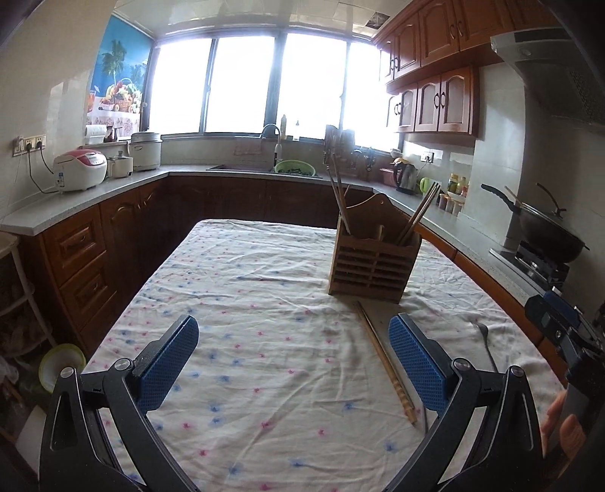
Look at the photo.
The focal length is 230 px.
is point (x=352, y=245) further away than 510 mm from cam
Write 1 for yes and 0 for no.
0

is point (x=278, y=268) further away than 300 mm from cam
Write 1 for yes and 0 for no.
1

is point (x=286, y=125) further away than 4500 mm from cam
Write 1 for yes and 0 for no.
0

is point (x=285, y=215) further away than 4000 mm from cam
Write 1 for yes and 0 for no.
0

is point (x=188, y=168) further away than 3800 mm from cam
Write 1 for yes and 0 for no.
0

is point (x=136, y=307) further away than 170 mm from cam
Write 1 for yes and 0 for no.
1

